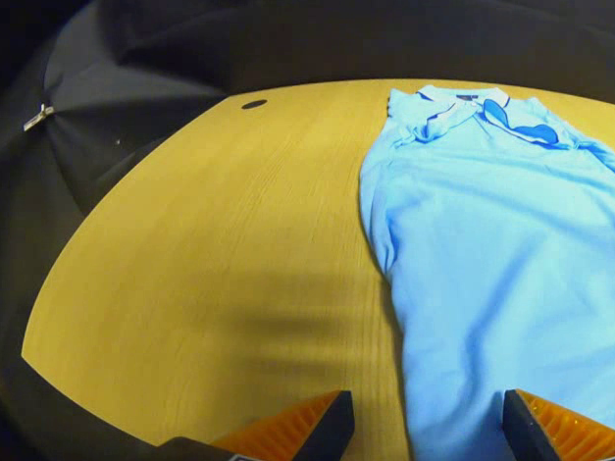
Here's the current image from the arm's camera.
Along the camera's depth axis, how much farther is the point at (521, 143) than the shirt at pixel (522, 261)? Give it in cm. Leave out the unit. 13.1
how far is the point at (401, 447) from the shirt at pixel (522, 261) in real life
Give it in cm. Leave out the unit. 15.7
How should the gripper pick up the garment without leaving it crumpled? Pinch it gently by an edge and lift slowly so the fabric hangs freely.
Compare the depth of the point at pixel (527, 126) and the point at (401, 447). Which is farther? point at pixel (527, 126)
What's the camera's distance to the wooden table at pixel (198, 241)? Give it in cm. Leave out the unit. 27.5
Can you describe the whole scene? A light blue shirt is spread over the right side of a wood-grained table, with its collar toward the far edge. Dark material surrounds the table, and the left side of the tabletop is mostly bare. Two orange and black gripper fingers reach in from the bottom.
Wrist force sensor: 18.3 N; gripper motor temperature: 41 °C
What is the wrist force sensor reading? 18.3 N
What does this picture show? A light blue shirt lies on a yellowish wooden table, with the orange and black fingers of a gripper at the bottom edge.
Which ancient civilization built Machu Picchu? The Inca civilization built Machu Picchu in the 15th century.
